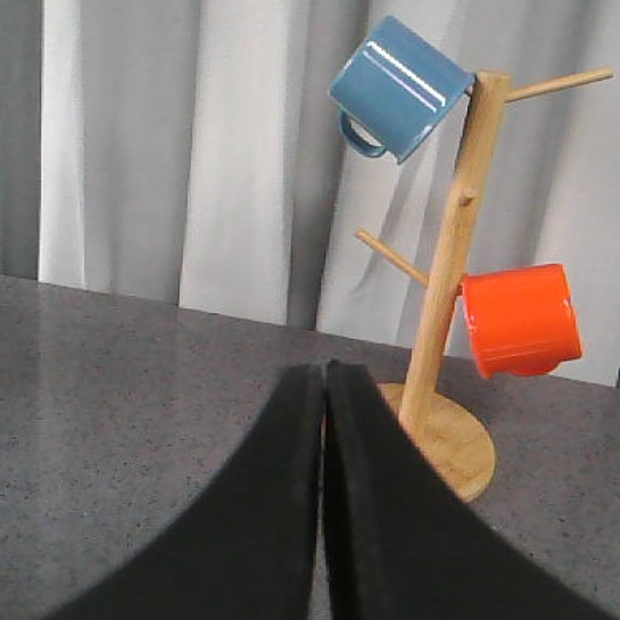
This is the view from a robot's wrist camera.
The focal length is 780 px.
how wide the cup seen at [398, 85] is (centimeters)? The span of the cup seen at [398, 85] from edge to edge is 6.7 centimeters.
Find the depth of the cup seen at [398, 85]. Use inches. The cup seen at [398, 85] has a depth from the camera of 18.5 inches.
